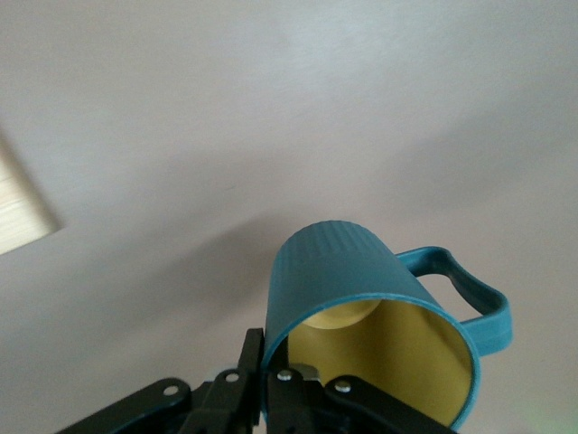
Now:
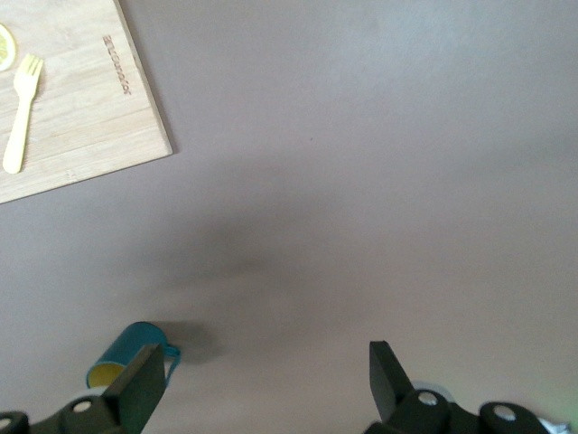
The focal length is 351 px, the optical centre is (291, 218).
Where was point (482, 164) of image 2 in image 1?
[438, 187]
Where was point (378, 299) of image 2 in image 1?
hidden
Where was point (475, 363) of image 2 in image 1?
hidden
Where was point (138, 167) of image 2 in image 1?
[12, 253]
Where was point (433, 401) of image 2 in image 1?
on the gripper
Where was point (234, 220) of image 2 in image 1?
[153, 297]
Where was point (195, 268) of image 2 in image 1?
[115, 361]
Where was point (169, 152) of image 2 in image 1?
[46, 231]
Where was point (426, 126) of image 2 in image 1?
[367, 153]
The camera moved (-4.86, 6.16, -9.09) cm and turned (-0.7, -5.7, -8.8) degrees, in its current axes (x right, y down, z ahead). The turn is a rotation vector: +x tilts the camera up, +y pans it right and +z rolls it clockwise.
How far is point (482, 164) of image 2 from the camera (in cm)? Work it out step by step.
Match in image 1: (438, 187)
Lens distortion: small
Corrected for the turn = (438, 187) rotated by (0.7, 5.7, 8.8) degrees = (485, 208)
Parallax in y = 208 − 164 = 44 px
Pixels from centre = 208 − 218 = -10 px
Depth = (focal length × move down − pixels from centre × move ahead) ÷ parallax = (351 × 6.16 − (-10) × (-9.09)) ÷ 44 = (2162.16 − 90.9) ÷ 44 = 2071.26 ÷ 44 = 47.1 cm
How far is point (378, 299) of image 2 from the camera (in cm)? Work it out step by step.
Match in image 1: hidden, so can't triangulate
Depth by eye ≈ 53.6 cm
